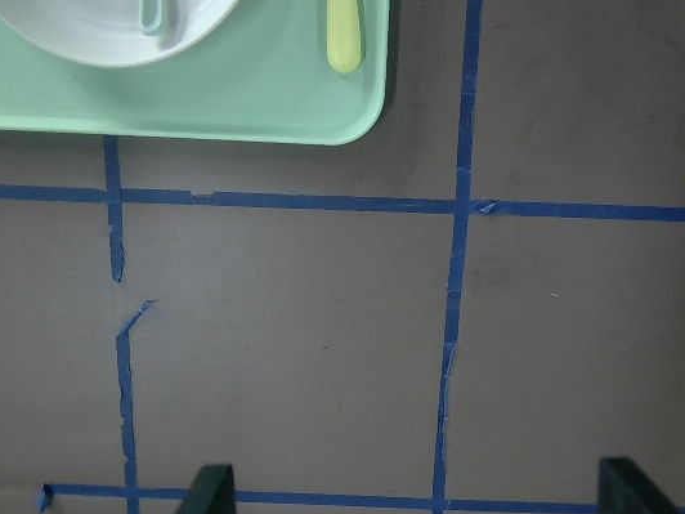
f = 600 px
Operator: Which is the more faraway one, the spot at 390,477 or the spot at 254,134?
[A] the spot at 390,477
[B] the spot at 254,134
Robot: A
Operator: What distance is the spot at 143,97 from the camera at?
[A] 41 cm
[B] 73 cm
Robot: A
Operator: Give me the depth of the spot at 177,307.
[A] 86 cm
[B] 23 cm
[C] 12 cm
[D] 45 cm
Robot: D
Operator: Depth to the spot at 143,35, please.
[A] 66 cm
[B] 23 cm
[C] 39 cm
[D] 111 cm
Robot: C
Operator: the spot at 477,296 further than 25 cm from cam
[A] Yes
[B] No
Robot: A
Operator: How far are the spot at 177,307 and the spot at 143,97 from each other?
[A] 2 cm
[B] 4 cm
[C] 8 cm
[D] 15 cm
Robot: D
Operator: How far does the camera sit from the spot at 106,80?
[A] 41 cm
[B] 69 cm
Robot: A
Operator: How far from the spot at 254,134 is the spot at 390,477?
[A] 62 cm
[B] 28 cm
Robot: B
